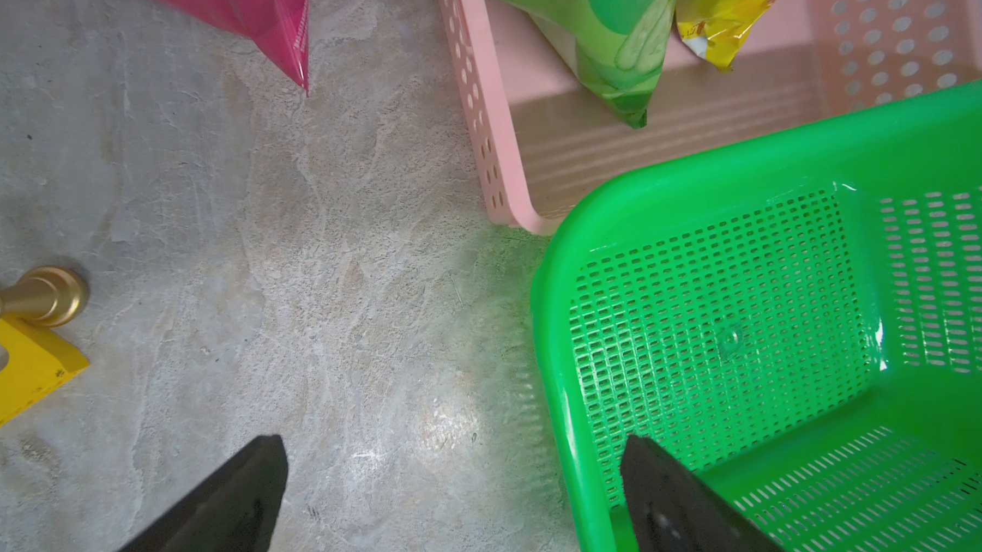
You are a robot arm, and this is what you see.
If the camera were level and pointing due north, would the green basket seen at (761, 306) be toward the east or west?
Answer:
East
To slide the pink basket seen at (856, 41) away from the centre of the photo, which side of it should you push on, right or left?
Answer:
Left
If the photo were flipped vertically, which side would the gold knob seen at (46, 299) be on, left or right?
Answer:
Left
Is the pixel column number of the pink basket seen at (856, 41) lower than that of the image's centre column?
Answer:
No
